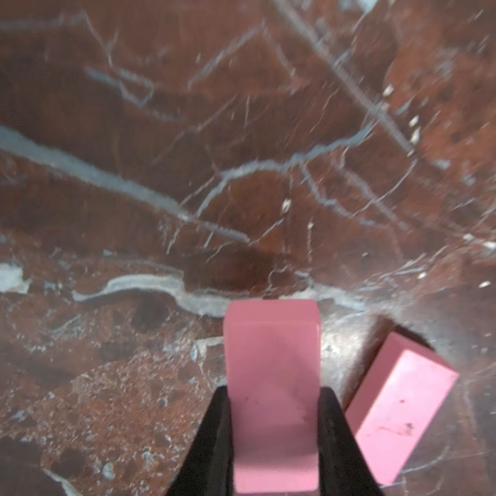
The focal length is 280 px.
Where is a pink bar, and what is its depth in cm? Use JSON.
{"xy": [273, 329], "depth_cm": 8.1}
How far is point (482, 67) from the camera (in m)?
0.11
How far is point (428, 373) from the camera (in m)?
0.12
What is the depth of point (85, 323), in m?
0.12
